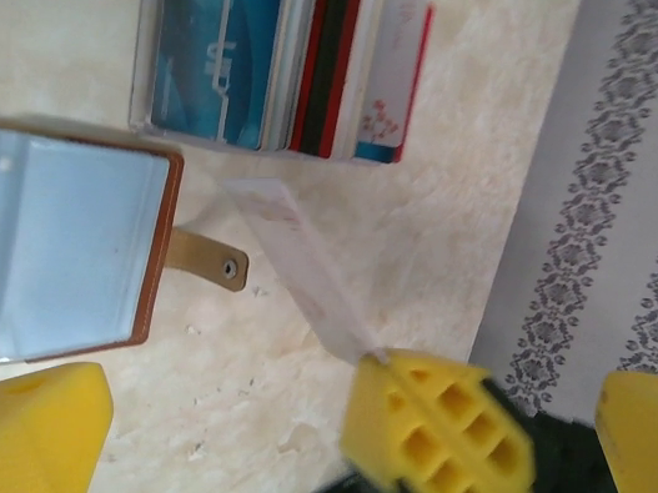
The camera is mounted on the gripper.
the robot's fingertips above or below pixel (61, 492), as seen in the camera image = Above.
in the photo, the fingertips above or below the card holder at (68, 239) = Below.
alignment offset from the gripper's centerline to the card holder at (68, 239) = 12.4 centimetres left, then 3.1 centimetres down.
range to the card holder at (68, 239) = 21.1 centimetres.
